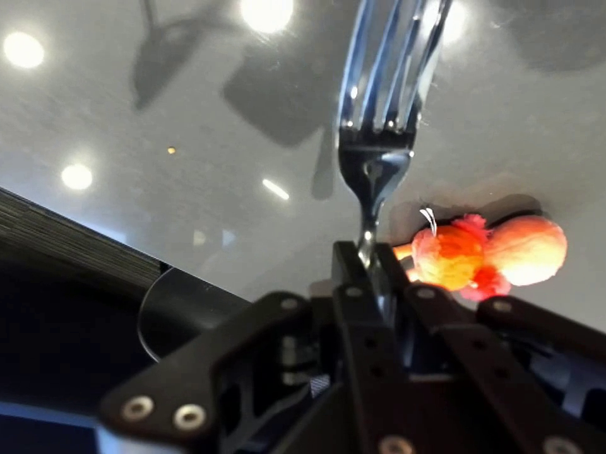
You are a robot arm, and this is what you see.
I'm checking: point (196, 139) further than 60 cm from the camera? True or false?
False.
From the camera, how far is point (384, 87)?
14.4 cm.
nearer the camera? point (297, 355) or point (15, 326)
Point (297, 355).
How much distance lies between point (485, 373) and point (196, 139), point to point?
37.4 cm.
Identify the one closer to the camera: point (485, 373) or point (455, 30).
Point (485, 373).
